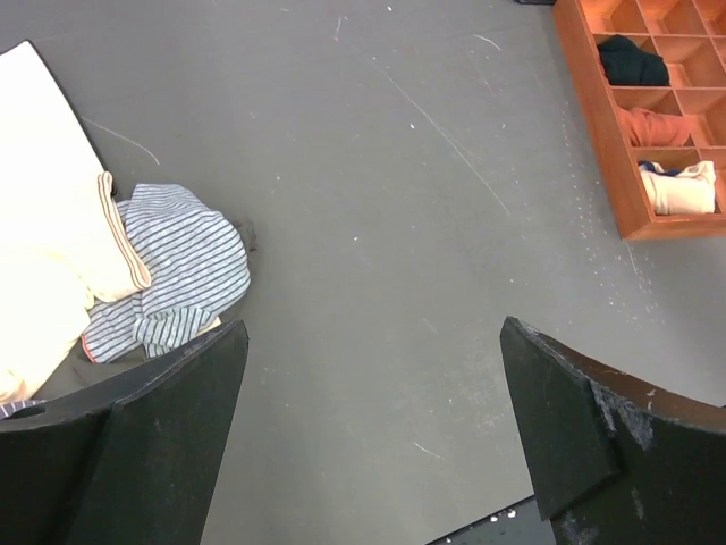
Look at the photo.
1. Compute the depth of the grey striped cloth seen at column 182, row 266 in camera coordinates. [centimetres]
38.3 cm
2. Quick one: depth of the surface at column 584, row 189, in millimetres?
516 mm
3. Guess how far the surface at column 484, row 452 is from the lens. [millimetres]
406 mm
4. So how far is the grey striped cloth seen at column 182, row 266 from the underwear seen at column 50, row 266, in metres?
0.118 m
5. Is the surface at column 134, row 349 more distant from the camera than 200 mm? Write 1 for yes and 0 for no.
1
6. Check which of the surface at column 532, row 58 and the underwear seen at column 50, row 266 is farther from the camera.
the surface at column 532, row 58
